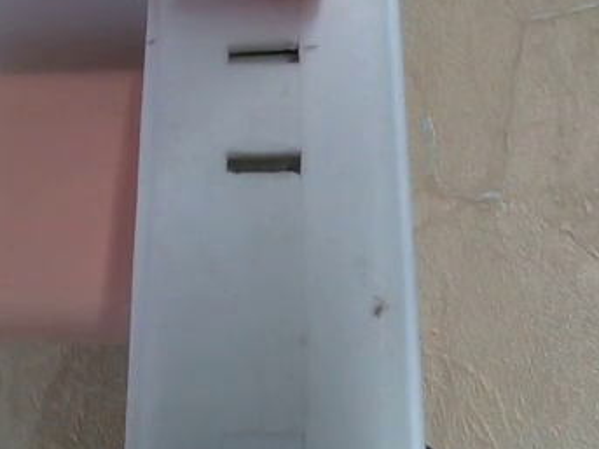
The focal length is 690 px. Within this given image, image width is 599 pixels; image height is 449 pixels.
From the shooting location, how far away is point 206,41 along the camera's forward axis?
0.079m

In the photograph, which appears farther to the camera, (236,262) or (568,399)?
(568,399)

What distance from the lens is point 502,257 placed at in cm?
15.3

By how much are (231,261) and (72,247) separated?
0.033 m

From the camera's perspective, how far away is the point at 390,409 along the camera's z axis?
6.6cm

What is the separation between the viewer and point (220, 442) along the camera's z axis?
0.066m

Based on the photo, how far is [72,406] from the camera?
16.0cm

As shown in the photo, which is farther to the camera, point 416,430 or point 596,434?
point 596,434

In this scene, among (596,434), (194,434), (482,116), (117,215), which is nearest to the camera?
(194,434)

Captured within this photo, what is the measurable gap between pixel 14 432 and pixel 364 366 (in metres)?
0.126

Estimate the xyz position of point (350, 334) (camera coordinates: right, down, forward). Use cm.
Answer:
(0.5, 1.1, 6.8)

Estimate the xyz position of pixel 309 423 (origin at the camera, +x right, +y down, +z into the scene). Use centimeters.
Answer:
(0.1, 1.9, 6.6)

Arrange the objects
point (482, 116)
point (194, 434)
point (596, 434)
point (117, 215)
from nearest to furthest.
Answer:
point (194, 434) → point (117, 215) → point (596, 434) → point (482, 116)

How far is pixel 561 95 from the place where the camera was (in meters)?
0.160

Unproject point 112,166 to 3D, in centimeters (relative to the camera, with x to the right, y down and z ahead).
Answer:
(-2.6, -0.8, 9.5)

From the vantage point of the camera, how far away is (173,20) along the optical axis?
8.1 cm

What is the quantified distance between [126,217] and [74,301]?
0.044 ft

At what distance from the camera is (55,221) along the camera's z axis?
0.308 ft

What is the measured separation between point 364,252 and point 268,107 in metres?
0.019

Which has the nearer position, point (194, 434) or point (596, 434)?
point (194, 434)

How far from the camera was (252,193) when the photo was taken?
0.072m
